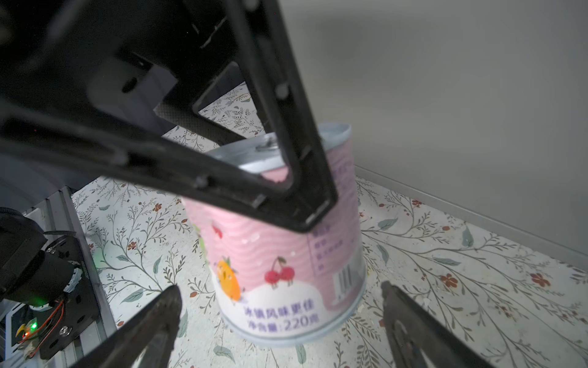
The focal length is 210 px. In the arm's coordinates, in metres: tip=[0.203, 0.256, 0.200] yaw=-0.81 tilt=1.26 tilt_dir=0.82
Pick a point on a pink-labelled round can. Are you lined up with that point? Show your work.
Pink-labelled round can: at (279, 254)
Going straight down, the gripper lands at: (281, 297)
Gap right in the picture ~ 0.008 m
Gap up in the picture ~ -0.002 m
Picture right, in the arm's axes = (cos(yaw), sin(yaw)) = (cos(-0.81), sin(-0.81)) = (0.689, -0.724)
Picture up, in the arm's axes = (-sin(yaw), cos(yaw)) = (0.724, 0.689)
Move = gap right * picture right + gap up * picture up = 0.008 * (0.689, -0.724) + (-0.002) * (0.724, 0.689) = (0.004, -0.007) m
Target = tip + move = (0.203, 0.256) + (0.004, -0.007) = (0.207, 0.249) m
Length of the move = sqrt(0.004**2 + (-0.007)**2) = 0.008 m
Lined up (within 0.02 m)? 0.008 < 0.02, so yes
